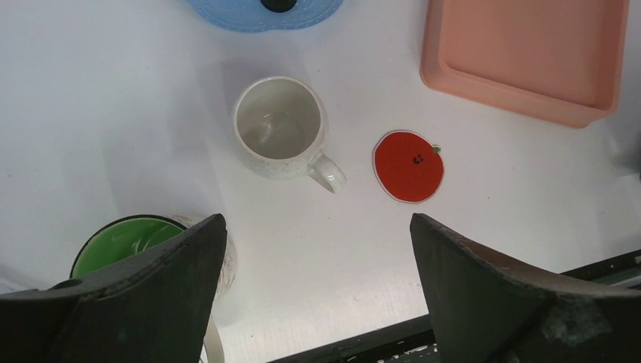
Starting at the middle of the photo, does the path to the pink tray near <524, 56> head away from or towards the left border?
Away from.
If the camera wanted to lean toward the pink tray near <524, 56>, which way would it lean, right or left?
Right.
